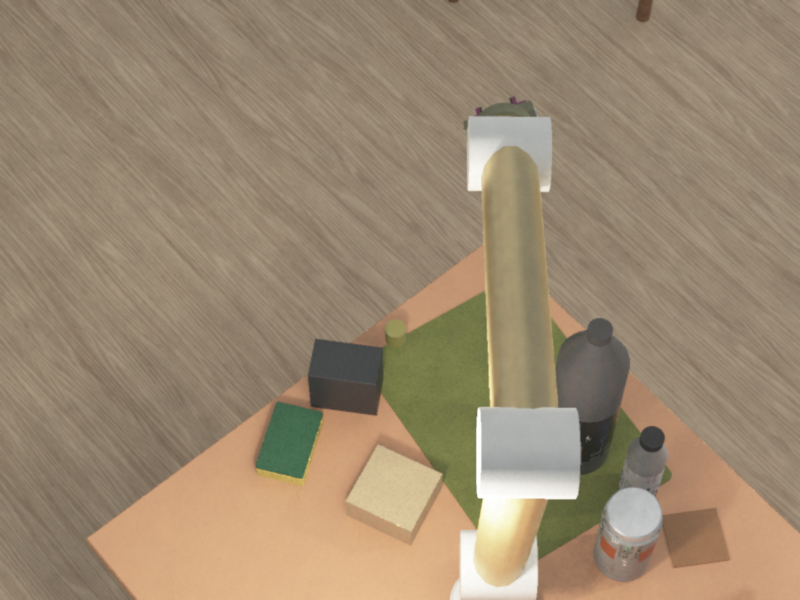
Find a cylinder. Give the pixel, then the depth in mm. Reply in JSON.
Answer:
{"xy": [395, 333], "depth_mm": 2338}

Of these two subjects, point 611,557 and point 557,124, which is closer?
point 611,557

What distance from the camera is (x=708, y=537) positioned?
2.217 m

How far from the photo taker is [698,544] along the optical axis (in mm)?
2212

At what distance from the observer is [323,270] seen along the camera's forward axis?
3141mm

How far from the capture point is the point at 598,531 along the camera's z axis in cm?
214.3

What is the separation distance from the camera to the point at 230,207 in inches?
126.41

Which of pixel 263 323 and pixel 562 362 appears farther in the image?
pixel 263 323

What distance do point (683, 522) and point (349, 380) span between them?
1.537 ft

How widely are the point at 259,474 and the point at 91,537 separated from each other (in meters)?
0.230

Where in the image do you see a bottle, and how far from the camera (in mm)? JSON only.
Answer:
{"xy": [645, 461], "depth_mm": 2132}

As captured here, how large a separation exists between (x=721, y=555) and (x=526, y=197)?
667 millimetres

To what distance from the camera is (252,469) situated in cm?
226.7

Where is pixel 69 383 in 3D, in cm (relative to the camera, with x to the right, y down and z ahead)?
(-57.9, 14.6, 302.3)

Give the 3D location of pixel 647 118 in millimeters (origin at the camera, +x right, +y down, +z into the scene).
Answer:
(476, -349, 3316)

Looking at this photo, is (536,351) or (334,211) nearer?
(536,351)

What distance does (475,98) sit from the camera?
3.340m

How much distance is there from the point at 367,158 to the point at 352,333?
0.381m

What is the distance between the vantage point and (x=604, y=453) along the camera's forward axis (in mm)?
2235
